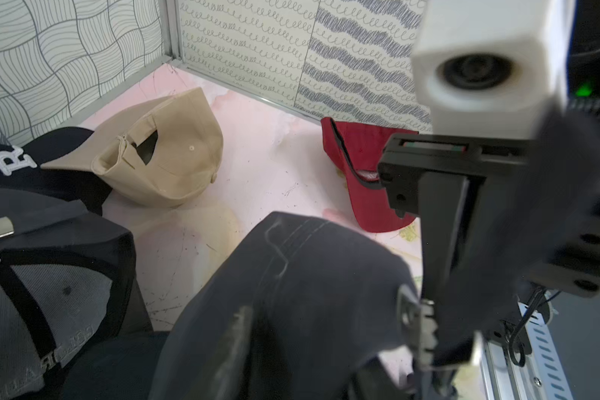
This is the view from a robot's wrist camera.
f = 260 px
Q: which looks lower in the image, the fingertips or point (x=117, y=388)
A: Point (x=117, y=388).
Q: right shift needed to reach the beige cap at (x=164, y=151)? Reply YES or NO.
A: NO.
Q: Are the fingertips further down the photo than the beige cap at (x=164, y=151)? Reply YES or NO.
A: YES.
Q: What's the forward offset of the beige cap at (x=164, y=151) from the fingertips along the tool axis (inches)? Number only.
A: 12
